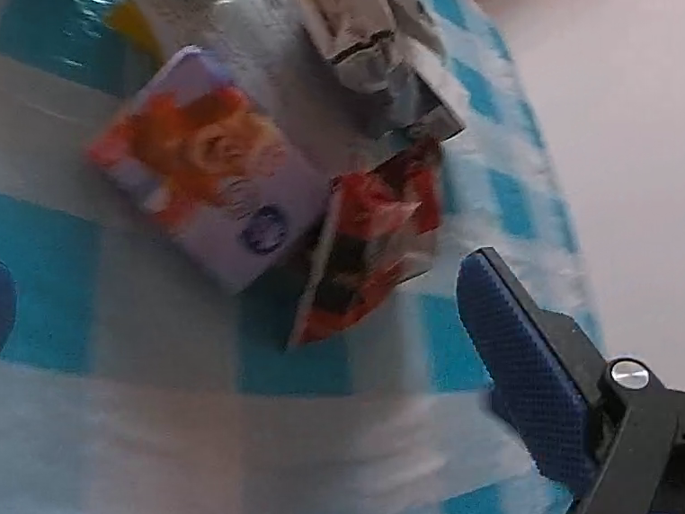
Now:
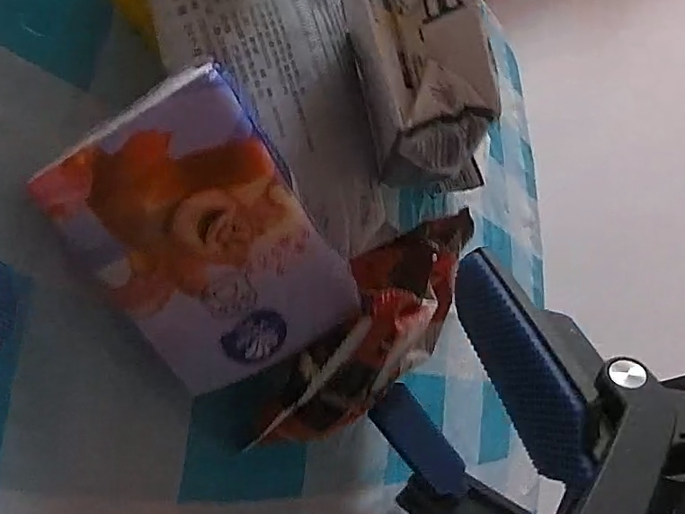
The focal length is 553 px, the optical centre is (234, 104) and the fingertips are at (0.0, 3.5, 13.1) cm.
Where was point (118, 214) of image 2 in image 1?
[151, 155]
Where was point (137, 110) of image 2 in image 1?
[151, 85]
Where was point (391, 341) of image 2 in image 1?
[366, 213]
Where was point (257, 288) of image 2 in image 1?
[257, 189]
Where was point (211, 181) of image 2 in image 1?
[207, 119]
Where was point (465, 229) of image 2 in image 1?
[434, 150]
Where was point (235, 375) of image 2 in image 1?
[258, 267]
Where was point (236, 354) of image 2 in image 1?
[254, 247]
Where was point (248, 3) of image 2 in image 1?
[217, 9]
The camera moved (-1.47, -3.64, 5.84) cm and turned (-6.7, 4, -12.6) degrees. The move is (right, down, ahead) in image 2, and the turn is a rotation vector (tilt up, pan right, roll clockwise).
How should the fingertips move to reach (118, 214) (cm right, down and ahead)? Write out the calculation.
In image 1: (151, 155)
Lens distortion: small
Without the rotation = (151, 155) rotated by (6.7, -4, 12.6) degrees = (109, 67)
Disparity in y = 67 - 214 = -147 px
Pixels from centre = 67 - 104 = -37 px
Depth = (focal length * move down - pixels from centre * move ahead) / disparity = (553 * (-3.64) - (-37) * 5.84) / (-147) = (-2012.92 - (-216.08)) / (-147) = -1796.84 / (-147) = 12.2 cm
Right of the camera = (x - centre x) * depth / focal length = (118 - 234) * 12.2 / 553 = -2.6 cm
Down from the camera = (y - centre y) * depth / focal length = (214 - 104) * 12.2 / 553 = 2.4 cm
Offset = (right, down, depth) - fingertips = (-2.6, 2.4, 12.2) - (0.0, 3.5, 13.1) = (-2.6, -1.1, -0.9) cm
If I closed now, would that point be between the fingertips? maybe
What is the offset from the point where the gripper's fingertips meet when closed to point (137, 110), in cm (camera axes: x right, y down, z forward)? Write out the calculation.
In image 1: (151, 85)
Lens distortion: small
Without the rotation = (151, 85) rotated by (6.7, -4, 12.6) degrees = (124, -3)
Disparity in y = -3 - 110 = -113 px
Pixels from centre = -3 - 104 = -107 px
Depth = (focal length * move down - pixels from centre * move ahead) / disparity = (553 * (-3.64) - (-107) * 5.84) / (-113) = (-2012.92 - (-624.88)) / (-113) = -1388.04 / (-113) = 12.3 cm
Right of the camera = (x - centre x) * depth / focal length = (137 - 234) * 12.3 / 553 = -2.2 cm
Down from the camera = (y - centre y) * depth / focal length = (110 - 104) * 12.3 / 553 = 0.1 cm
Offset = (right, down, depth) - fingertips = (-2.2, 0.1, 12.3) - (0.0, 3.5, 13.1) = (-2.2, -3.4, -0.8) cm
If I closed now, would that point be between the fingertips? no
